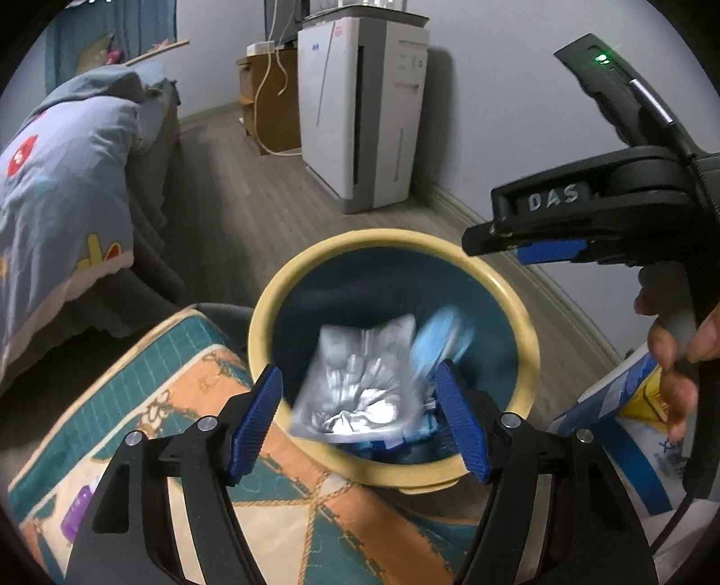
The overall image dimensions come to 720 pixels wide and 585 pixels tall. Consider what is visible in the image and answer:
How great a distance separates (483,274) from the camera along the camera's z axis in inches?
10.90

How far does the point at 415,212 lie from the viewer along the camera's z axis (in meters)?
0.814

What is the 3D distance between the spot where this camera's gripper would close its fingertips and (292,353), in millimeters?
154

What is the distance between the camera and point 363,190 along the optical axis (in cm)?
74.6

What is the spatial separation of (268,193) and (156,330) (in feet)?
2.436

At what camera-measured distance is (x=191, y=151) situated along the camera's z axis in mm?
1231

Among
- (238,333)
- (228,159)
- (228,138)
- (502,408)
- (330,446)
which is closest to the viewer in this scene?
(330,446)

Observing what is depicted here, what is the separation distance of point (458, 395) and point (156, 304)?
48.7cm

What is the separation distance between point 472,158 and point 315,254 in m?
0.581

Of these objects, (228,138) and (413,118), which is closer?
(413,118)

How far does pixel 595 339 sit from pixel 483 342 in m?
0.433

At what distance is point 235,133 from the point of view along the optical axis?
4.552 ft

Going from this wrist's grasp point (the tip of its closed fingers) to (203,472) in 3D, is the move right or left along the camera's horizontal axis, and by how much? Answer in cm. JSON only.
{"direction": "left", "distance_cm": 4.0}

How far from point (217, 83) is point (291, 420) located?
9.594ft

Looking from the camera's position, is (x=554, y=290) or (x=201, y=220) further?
(x=201, y=220)

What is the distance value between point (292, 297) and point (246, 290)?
37.2 cm

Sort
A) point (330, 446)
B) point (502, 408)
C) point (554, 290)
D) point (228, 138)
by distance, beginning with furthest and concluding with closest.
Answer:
1. point (228, 138)
2. point (554, 290)
3. point (502, 408)
4. point (330, 446)

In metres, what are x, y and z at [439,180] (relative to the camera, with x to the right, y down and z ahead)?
(0.242, -0.356, 0.767)

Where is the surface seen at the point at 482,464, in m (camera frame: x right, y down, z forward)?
(0.034, 0.047, 0.062)

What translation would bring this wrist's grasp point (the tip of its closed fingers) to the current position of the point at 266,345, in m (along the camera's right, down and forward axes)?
(-0.075, 0.004, 0.079)

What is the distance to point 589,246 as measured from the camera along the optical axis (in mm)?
126

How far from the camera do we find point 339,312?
1.147 feet

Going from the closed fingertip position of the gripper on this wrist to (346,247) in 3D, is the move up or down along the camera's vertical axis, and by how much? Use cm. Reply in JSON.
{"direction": "up", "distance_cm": 8.9}

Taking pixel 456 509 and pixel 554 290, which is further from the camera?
pixel 554 290

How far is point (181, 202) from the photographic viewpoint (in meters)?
0.843

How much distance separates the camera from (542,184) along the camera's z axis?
0.075m

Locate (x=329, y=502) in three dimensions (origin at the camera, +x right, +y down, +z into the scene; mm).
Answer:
(-22, 147, 158)
